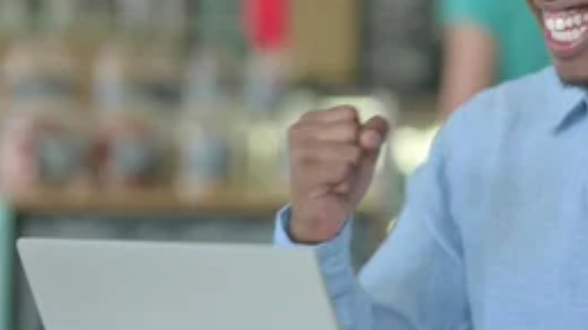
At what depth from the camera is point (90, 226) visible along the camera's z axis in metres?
4.45

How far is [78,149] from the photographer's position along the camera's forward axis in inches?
187

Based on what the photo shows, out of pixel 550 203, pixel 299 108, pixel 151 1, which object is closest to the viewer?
pixel 550 203

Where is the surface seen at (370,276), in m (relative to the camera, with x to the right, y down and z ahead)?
(0.07, 0.10, 2.26)

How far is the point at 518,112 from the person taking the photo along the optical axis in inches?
86.7

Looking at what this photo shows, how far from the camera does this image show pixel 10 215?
428 centimetres

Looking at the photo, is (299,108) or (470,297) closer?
(470,297)

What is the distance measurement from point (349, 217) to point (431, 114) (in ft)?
16.1

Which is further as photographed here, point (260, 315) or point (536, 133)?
point (536, 133)

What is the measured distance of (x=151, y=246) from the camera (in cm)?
164

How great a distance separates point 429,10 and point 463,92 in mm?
2468

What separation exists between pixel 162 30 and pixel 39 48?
4.55 metres

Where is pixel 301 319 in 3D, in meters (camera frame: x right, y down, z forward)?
(0.01, 0.10, 1.57)

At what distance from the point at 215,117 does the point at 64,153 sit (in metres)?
0.35

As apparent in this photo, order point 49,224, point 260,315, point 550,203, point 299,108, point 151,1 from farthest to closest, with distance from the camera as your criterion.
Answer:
point 151,1
point 299,108
point 49,224
point 550,203
point 260,315

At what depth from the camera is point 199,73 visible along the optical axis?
16.3 feet

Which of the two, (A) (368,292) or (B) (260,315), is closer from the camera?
(B) (260,315)

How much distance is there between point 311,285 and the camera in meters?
1.56

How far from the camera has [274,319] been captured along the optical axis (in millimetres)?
1593

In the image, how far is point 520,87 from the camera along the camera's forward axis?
7.29 ft

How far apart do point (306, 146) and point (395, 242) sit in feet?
0.95

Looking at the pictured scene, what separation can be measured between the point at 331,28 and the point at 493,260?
4134mm

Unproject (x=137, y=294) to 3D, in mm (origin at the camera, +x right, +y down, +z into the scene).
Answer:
(-108, 90, 1672)
